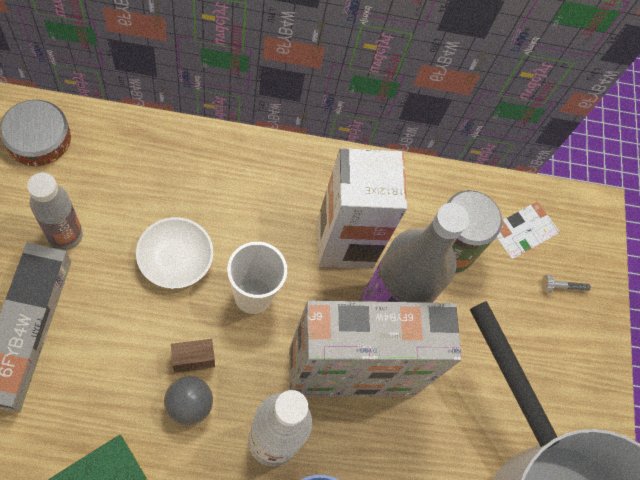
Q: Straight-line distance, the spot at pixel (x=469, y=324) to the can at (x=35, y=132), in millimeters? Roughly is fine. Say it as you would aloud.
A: six hundred fifteen millimetres
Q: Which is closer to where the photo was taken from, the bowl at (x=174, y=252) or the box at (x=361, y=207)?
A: the box
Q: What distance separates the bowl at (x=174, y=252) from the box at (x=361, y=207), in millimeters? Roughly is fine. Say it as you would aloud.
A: two hundred eighty millimetres
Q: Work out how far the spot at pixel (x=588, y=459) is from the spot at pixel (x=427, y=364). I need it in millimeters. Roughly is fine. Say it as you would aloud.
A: three hundred twelve millimetres
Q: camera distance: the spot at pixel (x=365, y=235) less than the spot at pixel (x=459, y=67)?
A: yes
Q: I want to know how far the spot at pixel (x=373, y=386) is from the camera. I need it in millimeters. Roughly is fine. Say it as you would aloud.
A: eight hundred seventy-five millimetres
